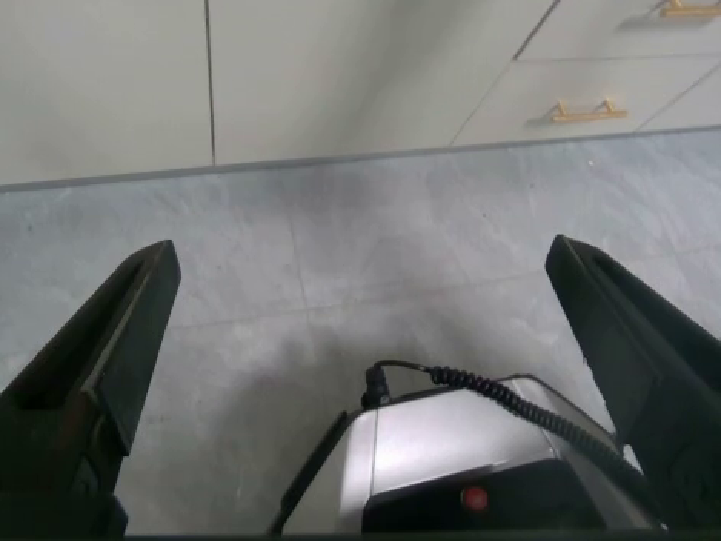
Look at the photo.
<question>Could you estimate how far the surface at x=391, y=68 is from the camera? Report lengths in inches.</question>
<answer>Roughly 25.4in.</answer>
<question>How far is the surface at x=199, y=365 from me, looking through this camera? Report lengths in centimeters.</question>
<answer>It's about 75.9cm away.</answer>
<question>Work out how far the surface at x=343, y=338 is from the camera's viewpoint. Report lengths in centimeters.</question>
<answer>Roughly 83.2cm from the viewpoint.</answer>
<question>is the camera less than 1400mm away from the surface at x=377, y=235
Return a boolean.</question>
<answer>true</answer>
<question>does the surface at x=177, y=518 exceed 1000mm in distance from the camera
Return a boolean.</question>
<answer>false</answer>
